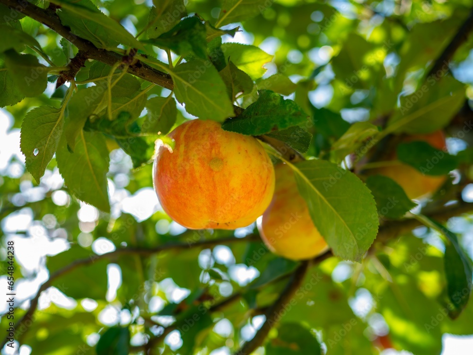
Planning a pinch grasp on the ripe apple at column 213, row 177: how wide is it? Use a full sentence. From the image, the width of the ripe apple at column 213, row 177 is estimated at 2.7in.
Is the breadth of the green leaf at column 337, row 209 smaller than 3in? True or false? true
